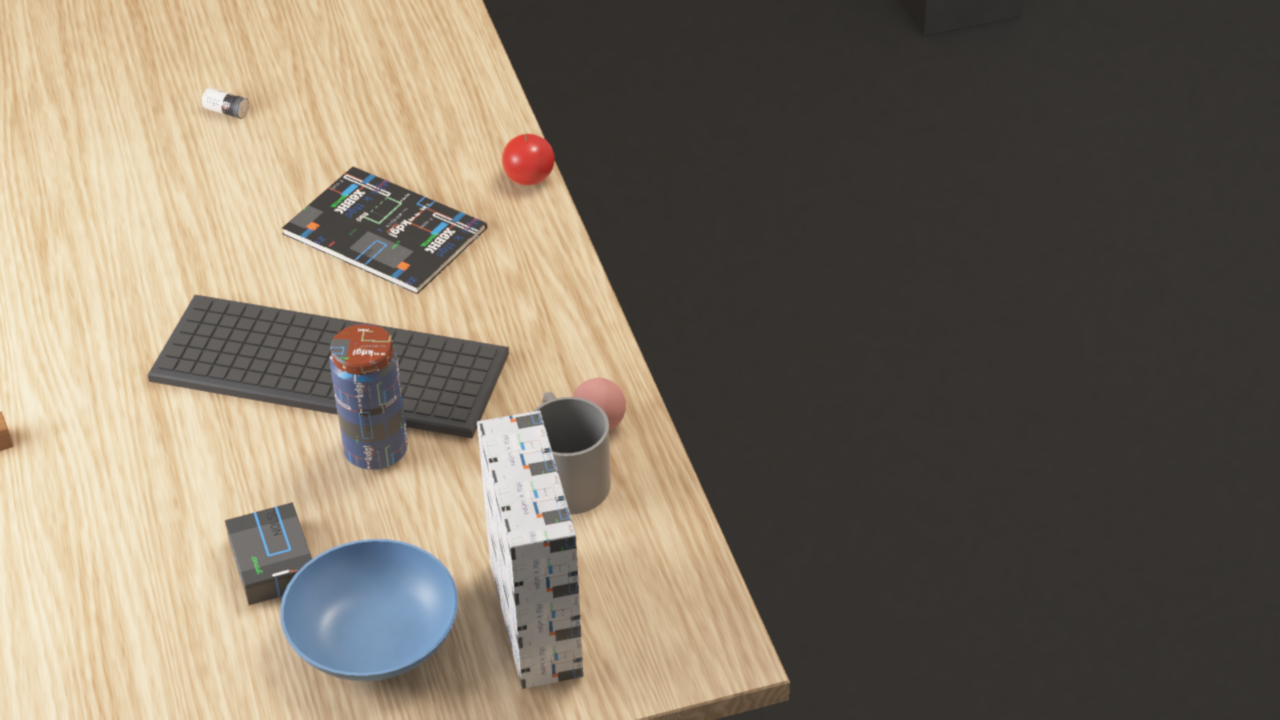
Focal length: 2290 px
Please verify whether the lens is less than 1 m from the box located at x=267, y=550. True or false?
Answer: false
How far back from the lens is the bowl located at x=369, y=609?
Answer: 2.19 m
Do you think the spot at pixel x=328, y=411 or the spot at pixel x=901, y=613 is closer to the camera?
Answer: the spot at pixel x=328, y=411
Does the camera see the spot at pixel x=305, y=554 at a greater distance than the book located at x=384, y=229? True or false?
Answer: false
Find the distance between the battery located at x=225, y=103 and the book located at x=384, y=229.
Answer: 0.30 m
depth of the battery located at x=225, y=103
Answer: 2.73 m
